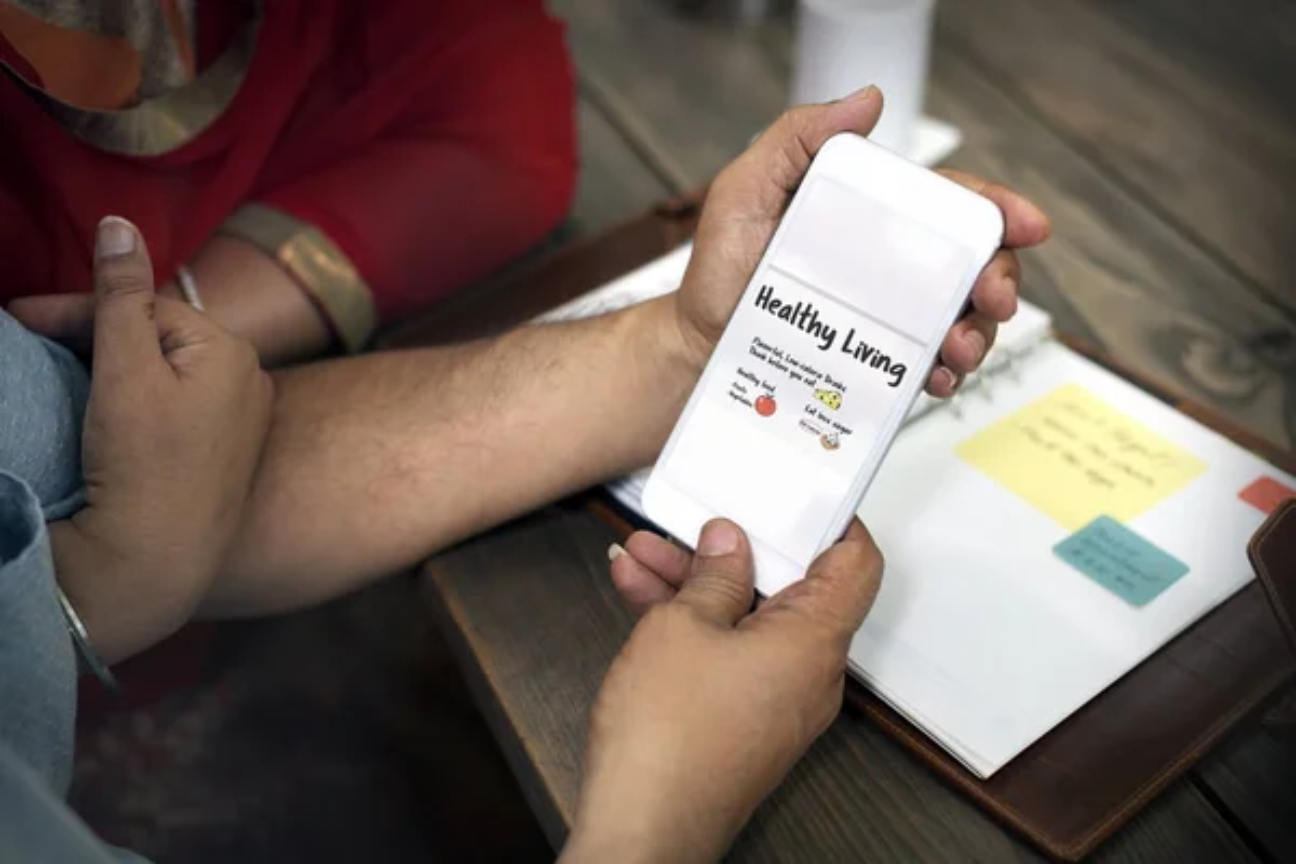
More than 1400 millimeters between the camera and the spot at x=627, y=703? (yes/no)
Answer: no
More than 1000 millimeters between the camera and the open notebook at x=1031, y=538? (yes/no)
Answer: no
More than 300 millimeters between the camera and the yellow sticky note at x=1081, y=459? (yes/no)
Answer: yes
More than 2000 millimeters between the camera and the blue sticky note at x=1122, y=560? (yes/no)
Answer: no
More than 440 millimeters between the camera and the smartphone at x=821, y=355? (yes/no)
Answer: yes
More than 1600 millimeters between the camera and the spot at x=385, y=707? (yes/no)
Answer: no
